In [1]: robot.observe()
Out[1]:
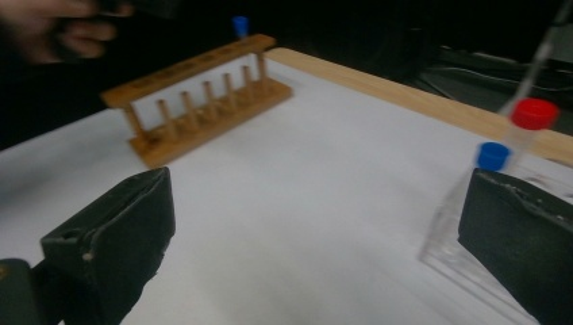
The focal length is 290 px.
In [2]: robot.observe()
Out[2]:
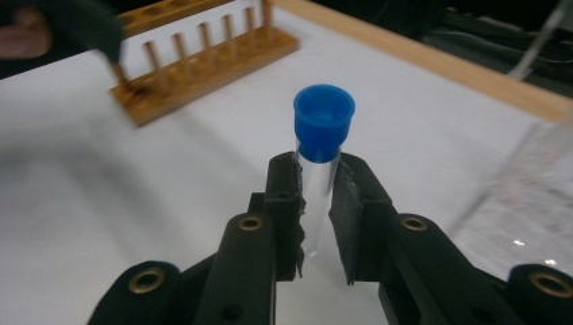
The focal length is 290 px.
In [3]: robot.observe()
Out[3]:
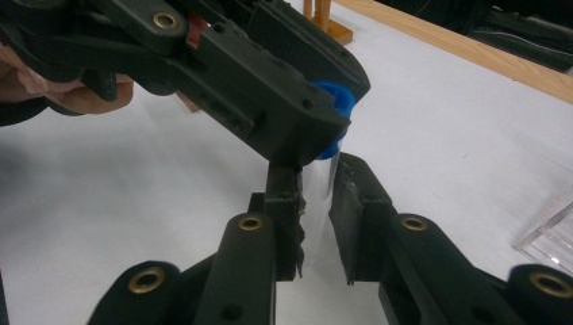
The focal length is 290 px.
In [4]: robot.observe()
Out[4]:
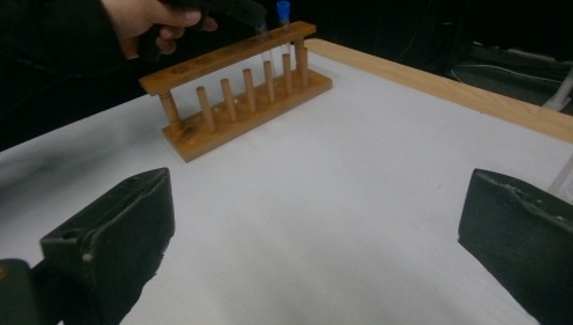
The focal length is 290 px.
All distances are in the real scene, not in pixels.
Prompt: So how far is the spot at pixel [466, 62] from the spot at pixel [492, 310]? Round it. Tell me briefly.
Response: About 77 inches, straight-line.

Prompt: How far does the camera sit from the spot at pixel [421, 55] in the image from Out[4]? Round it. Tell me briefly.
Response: 58 inches.

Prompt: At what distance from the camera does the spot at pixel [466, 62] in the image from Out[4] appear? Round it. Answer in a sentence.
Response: The spot at pixel [466, 62] in the image from Out[4] sits about 69 inches away.

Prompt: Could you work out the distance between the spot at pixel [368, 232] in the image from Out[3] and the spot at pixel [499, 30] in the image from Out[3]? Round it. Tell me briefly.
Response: Around 82 inches.

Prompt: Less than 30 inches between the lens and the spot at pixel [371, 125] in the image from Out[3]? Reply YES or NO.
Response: YES

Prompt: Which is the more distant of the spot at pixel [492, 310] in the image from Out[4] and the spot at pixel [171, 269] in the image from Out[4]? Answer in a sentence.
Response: The spot at pixel [171, 269] in the image from Out[4] sits farther back.

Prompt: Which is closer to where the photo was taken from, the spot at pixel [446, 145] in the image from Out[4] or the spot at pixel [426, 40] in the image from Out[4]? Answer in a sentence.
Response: The spot at pixel [446, 145] in the image from Out[4] sits closer.

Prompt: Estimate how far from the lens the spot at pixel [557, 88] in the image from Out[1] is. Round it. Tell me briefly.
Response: It's about 58 inches away.

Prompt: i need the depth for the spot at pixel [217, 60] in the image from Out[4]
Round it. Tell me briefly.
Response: Depth: 14 inches.

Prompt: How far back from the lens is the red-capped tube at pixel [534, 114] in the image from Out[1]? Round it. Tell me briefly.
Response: The depth is 7 inches.

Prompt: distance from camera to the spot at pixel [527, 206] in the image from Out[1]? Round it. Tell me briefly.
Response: Looks like 3 inches.

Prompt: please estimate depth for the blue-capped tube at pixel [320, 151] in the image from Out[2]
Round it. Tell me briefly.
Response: Approximately 3 inches.

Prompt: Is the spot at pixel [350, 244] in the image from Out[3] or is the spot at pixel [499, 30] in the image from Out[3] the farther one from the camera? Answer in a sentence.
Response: The spot at pixel [499, 30] in the image from Out[3] is the farther one.

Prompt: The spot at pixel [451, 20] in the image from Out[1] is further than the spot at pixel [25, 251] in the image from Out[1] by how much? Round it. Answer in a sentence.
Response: The spot at pixel [451, 20] in the image from Out[1] sits 62 inches further back.

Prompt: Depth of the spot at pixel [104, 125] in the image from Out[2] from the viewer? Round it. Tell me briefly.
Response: Maybe 12 inches.

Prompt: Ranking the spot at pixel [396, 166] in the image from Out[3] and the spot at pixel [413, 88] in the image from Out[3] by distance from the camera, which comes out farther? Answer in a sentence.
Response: The spot at pixel [413, 88] in the image from Out[3], it's more distant.

